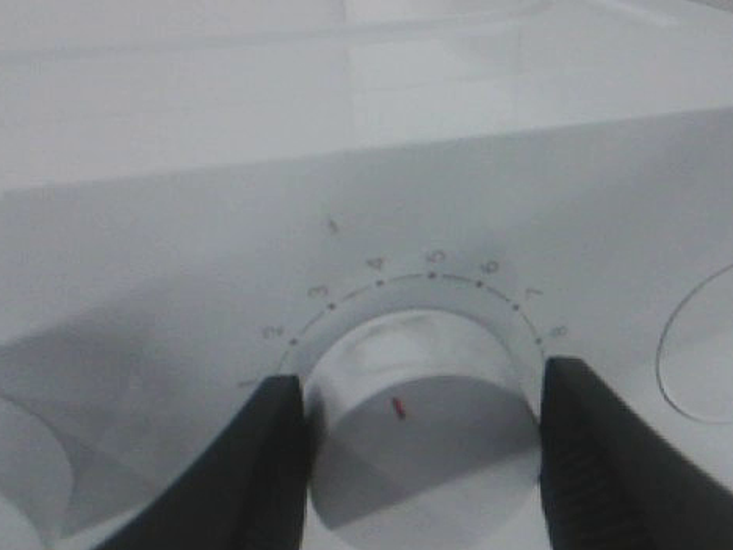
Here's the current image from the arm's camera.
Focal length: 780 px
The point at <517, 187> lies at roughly 12.2cm from the camera.
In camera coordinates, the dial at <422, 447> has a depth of 11.6cm.
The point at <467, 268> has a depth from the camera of 12.6cm.
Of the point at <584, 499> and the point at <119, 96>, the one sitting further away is the point at <119, 96>.
